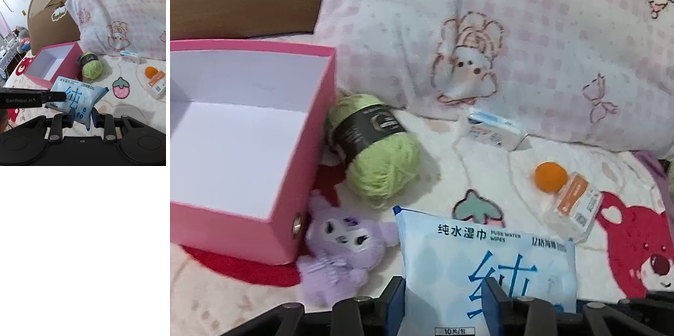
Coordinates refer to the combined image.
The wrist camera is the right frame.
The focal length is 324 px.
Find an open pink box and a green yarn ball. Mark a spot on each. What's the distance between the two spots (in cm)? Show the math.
Open pink box: at (214, 150), depth: about 31.4 cm
Green yarn ball: at (378, 155), depth: about 31.1 cm
Gap across the image: about 21.3 cm
Depth gap = 31.4 - 31.1 = 0.3 cm
Distance = sqrt(gap across the image^2 + depth gap^2) = sqrt(21.3^2 + 0.3^2) = 21.3 cm
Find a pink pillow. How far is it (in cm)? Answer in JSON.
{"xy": [525, 37], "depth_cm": 38.1}
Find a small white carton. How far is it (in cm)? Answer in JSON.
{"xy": [495, 129], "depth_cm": 40.5}
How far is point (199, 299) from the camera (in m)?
0.24
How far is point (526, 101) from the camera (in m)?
0.43
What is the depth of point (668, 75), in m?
0.41
